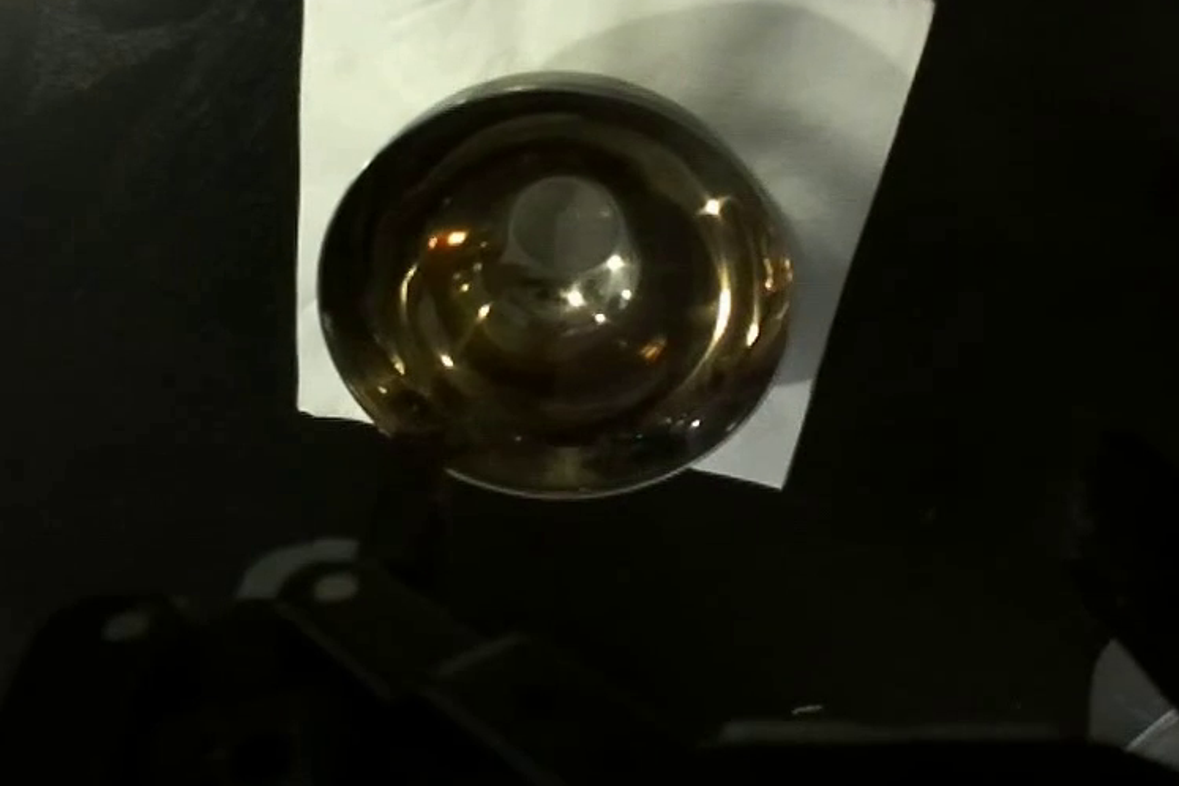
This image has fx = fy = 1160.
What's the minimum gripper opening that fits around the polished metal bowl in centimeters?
11.6 centimeters.
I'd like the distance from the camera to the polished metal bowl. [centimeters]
33.3 centimeters.
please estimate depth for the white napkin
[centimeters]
31.3 centimeters.
